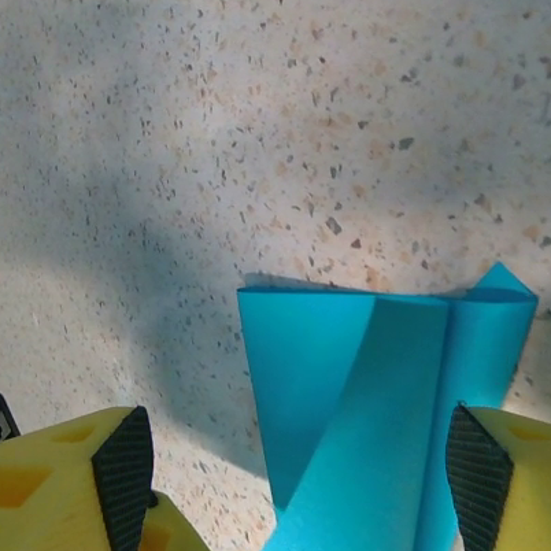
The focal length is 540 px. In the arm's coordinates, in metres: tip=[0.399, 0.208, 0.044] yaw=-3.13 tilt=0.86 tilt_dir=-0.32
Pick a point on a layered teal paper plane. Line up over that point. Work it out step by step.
Layered teal paper plane: pixel (361, 373)
Going straight down, the gripper lands at: (411, 373)
Error right in the picture ≈ -0.014 m
Error up in the picture ≈ -0.005 m
Picture right, in the arm's axes = (cos(yaw), sin(yaw)) = (cos(-3.13), sin(-3.13)) = (-1.000, -0.012)
Picture up, in the arm's axes = (-sin(yaw), cos(yaw)) = (0.012, -1.000)
Move = error right · picture right + error up · picture up = -0.014 · (-1.000, -0.012) + (-0.005) · (0.012, -1.000) = (0.014, 0.005) m
New position = tip + move = (0.399, 0.208) + (0.014, 0.005) = (0.413, 0.213) m
Length of the move = √(0.014² + 0.005²) = 0.015 m
Lined up to begin with (within 0.02 m)? 0.015 < 0.02, so yes
